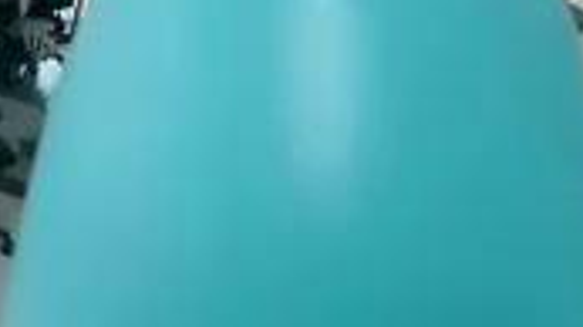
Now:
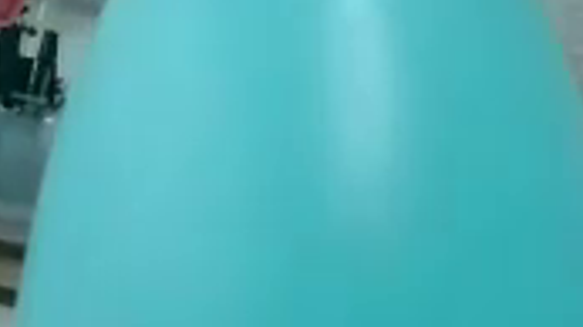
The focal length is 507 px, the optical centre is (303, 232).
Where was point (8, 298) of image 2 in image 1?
hidden
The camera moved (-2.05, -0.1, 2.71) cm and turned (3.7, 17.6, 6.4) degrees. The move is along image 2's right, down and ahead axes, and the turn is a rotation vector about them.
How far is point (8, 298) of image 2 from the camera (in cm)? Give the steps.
In image 1: hidden, so can't triangulate
Depth by eye ≈ 220.0 cm
